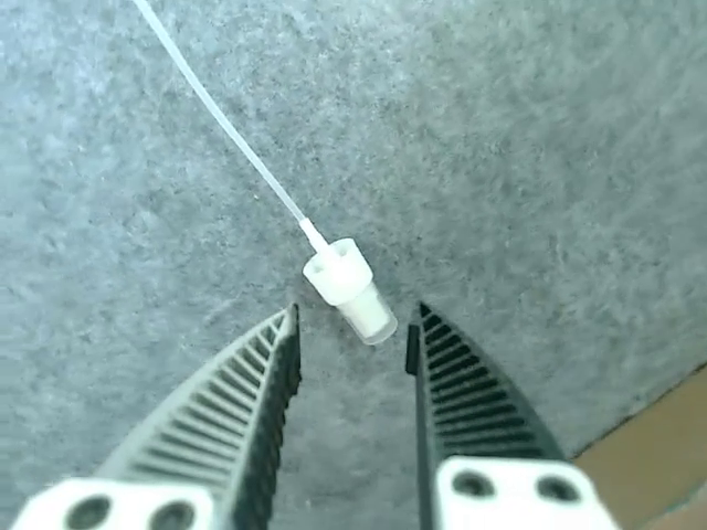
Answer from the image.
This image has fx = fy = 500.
sensor-to-point at (356, 481) distance - 22.9 cm.
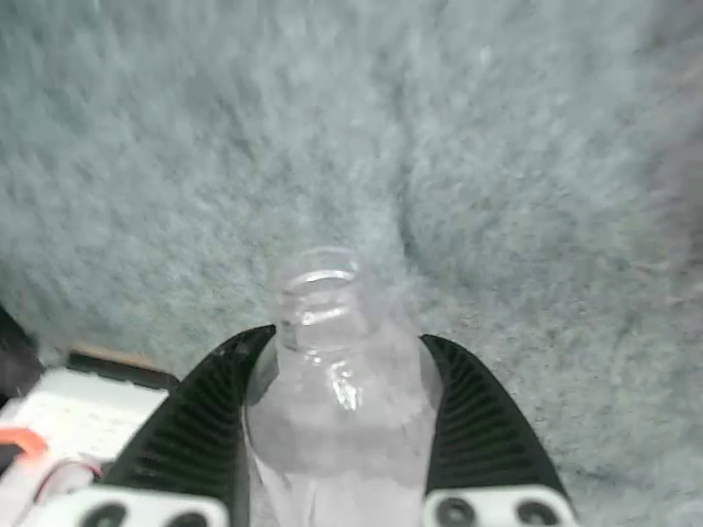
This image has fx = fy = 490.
sensor-to-point at (186, 126) distance - 14.5 cm.
